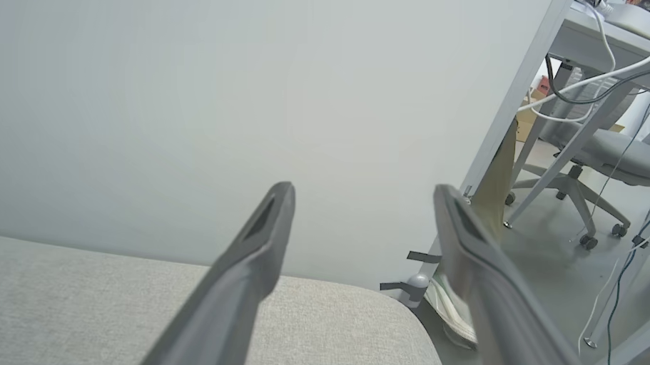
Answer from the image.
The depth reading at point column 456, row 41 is 46.4 centimeters.
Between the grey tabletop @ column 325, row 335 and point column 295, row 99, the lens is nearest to the grey tabletop @ column 325, row 335.
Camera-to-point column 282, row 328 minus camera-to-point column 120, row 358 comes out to 7.3 centimeters.
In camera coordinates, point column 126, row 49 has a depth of 47.4 centimeters.
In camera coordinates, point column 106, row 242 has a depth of 62.6 centimeters.
